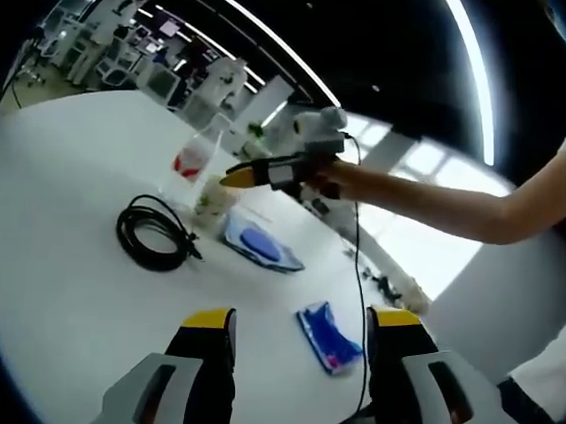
Q1. quick check: point (237,388) or point (146,76) closer to cam?
A1. Point (237,388) and point (146,76) differ in depth, and the closer of them is point (237,388).

Q2. point (259,389) or point (366,143) nearer to camera
A2. In the comparison between point (259,389) and point (366,143), the closer to the camera is point (259,389).

Q3. Report the depth value at point (229,286).
A3. From the viewpoint of this photo, point (229,286) is 0.29 metres away.

Q4. How far away from the viewer does point (375,115) sit?
A4. The z-distance from the camera to point (375,115) is 3.69 metres.

Q5. Depth of point (421,226) from the viewer?
A5. Point (421,226) appears at a camera distance of 2.20 metres.

Q6. Let me check the distance from point (229,286) to point (366,143).
A6. The estimated distance from point (366,143) to point (229,286) is 3.83 metres.

